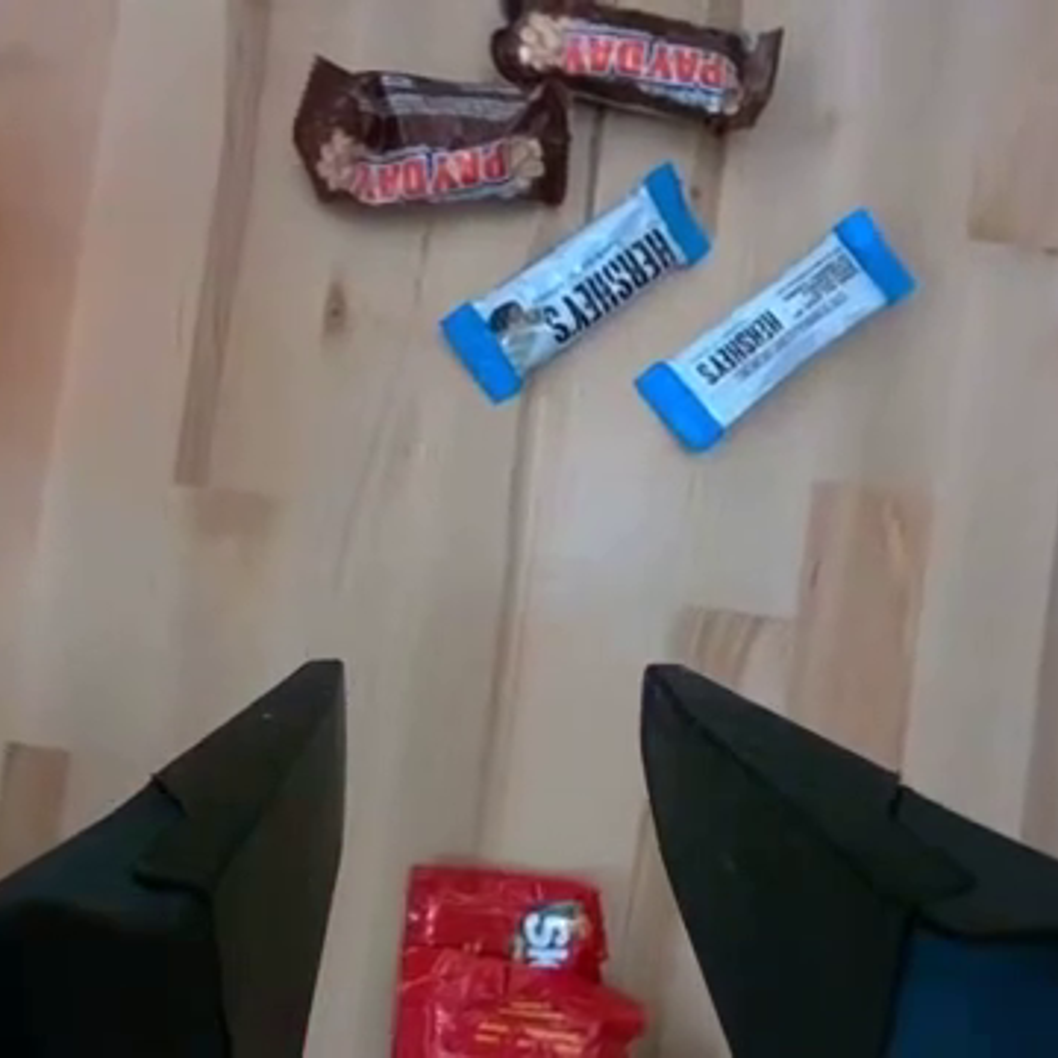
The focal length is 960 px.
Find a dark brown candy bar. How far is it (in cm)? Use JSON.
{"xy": [407, 136], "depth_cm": 31.6}
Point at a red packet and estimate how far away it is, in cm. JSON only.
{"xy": [515, 915], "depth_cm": 31.7}
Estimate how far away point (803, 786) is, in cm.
7.5
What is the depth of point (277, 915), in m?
0.073
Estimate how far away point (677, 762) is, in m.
0.094
